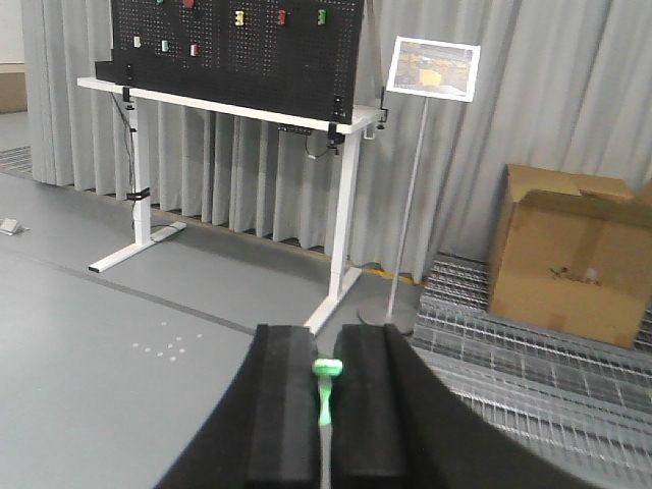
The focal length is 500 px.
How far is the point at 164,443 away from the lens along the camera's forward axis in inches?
55.97

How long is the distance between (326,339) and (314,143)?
32.11 inches

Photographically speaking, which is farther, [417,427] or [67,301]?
[67,301]

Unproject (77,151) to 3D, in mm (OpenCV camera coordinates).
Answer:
(-1481, -464, 3033)

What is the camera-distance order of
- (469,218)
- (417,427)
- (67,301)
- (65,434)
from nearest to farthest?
(417,427) < (65,434) < (67,301) < (469,218)

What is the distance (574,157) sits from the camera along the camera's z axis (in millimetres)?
2186

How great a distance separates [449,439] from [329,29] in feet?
5.55

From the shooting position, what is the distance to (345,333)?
4.78 inches

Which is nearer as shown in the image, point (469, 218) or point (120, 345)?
point (120, 345)

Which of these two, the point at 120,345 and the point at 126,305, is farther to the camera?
the point at 126,305

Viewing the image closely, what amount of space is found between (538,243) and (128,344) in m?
1.48

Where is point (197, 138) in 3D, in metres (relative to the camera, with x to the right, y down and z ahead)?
(-0.689, -0.487, 2.704)

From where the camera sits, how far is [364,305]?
7.269 feet

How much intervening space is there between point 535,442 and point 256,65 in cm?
151.5

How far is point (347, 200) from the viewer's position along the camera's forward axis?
2.02 m

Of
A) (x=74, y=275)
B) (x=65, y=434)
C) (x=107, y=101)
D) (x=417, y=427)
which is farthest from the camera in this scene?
(x=107, y=101)

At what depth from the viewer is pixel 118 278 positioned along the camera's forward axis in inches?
87.65

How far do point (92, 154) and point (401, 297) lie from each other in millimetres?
2036

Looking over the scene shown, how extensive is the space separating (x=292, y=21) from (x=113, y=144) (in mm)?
1718

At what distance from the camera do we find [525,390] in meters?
1.65

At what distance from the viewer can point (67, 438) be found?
1.41 m

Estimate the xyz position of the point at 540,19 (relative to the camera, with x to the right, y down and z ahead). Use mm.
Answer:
(864, -842, 2042)

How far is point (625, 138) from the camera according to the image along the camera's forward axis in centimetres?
208.7
